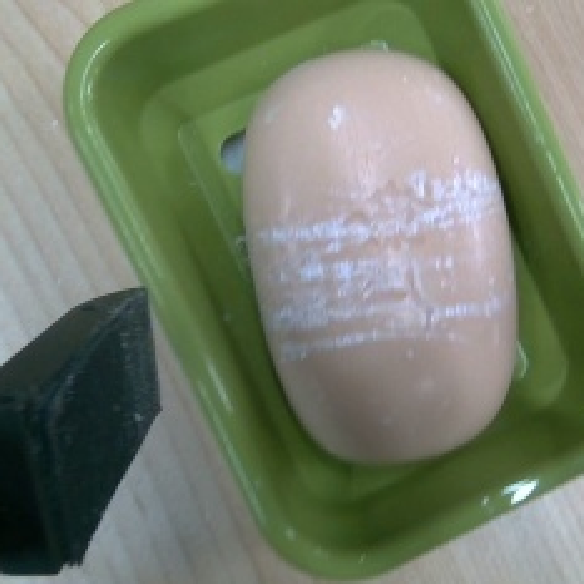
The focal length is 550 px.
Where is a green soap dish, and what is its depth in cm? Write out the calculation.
Position in the image: (176, 61)
Edges: (167, 330), (556, 144)
Apparent size = √((556 - 167)² + (330 - 144)²) = 431 px
Physical size ≈ 9.2 cm
Distance from the camera = focal length · physical size / apparent size = 550 · 9.2 / 431 = 11.7 cm
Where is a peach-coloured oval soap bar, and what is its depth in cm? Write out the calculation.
Position in the image: (379, 234)
Edges: (340, 53), (422, 458)
Apparent size = √((422 - 340)² + (458 - 53)²) = 413 px
Physical size ≈ 8.9 cm
Distance from the camera = focal length · physical size / apparent size = 550 · 8.9 / 413 = 11.9 cm
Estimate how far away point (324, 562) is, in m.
0.116
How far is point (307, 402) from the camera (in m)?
0.116
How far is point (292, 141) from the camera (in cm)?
11.0
